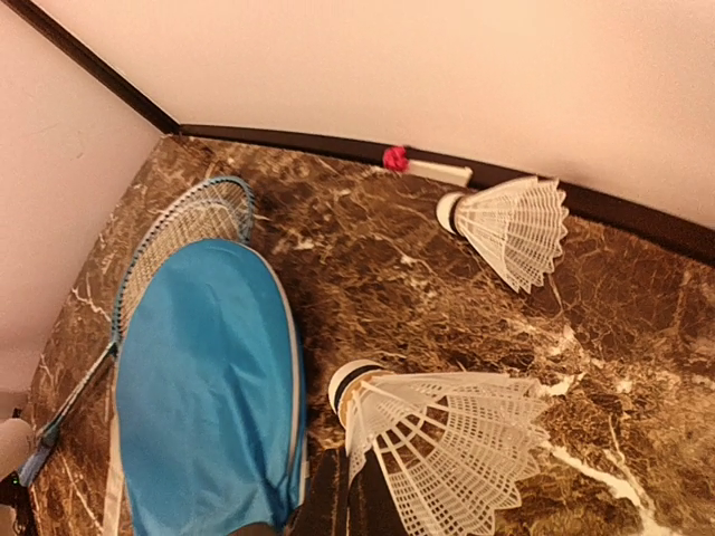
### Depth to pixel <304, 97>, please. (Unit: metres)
The depth is 0.349 metres.

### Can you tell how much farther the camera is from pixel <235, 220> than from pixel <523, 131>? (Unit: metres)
About 0.142 metres further away.

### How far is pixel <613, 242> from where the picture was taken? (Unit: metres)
I'd estimate 0.189 metres.

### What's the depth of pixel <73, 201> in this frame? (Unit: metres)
Somewhere near 0.604 metres.

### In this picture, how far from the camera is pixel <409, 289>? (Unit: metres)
Approximately 0.250 metres.

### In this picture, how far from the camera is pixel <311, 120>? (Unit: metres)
I'd estimate 0.386 metres.

